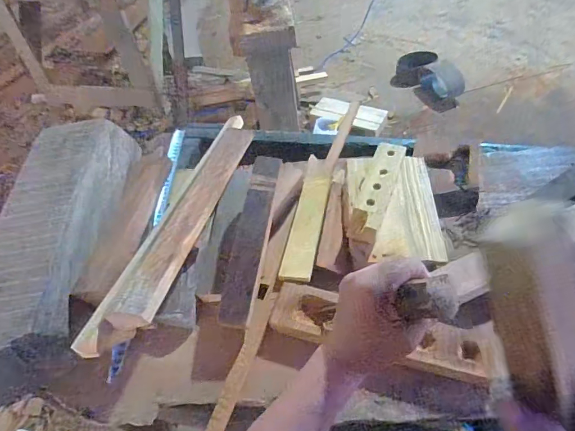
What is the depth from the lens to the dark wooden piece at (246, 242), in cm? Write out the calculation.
Opposite edges: (267, 157), (231, 327)
True size across the line of sight ≈ 22.9 cm
Size in the image = √((267 − 231)² + (327 − 157)²) = 174 px
Focal length ≈ 400 px
Depth = focal length × true size / size in the image = 400 × 22.9 / 174 = 52.6 cm
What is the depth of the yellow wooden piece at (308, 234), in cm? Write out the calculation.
Opposite edges: (319, 176), (293, 281)
True size across the line of sight ≈ 15.8 cm
Size in the image = √((319 − 293)² + (281 − 176)²) = 108 px
Depth = focal length × true size / size in the image = 400 × 15.8 / 108 = 58.5 cm
